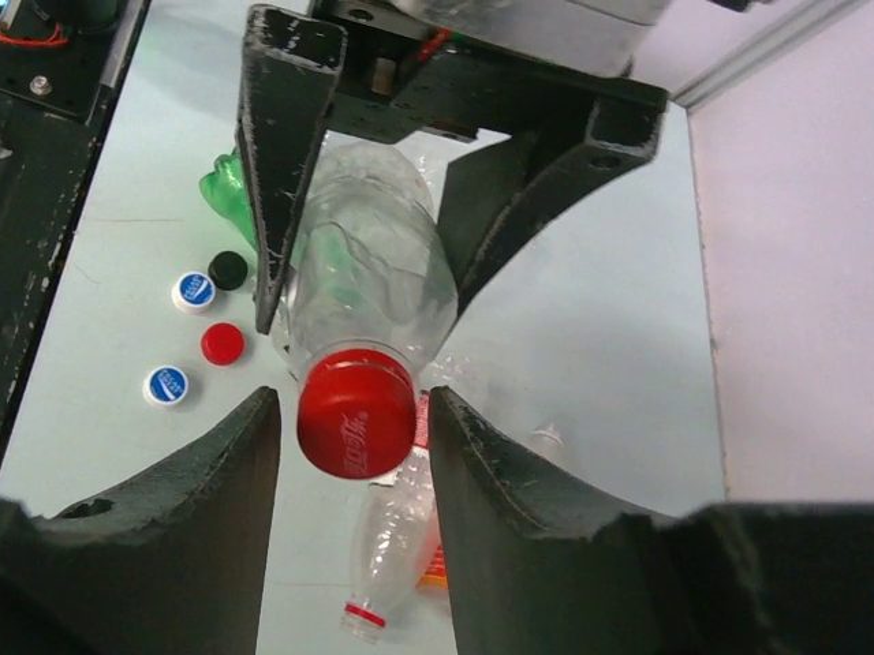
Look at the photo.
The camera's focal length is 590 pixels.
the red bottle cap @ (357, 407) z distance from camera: 136 millimeters.
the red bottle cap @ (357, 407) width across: 28 millimeters.
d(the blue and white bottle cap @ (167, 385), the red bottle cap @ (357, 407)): 310 millimeters.
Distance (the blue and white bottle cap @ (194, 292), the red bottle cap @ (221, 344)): 44 millimeters.
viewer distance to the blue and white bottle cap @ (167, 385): 416 millimeters.
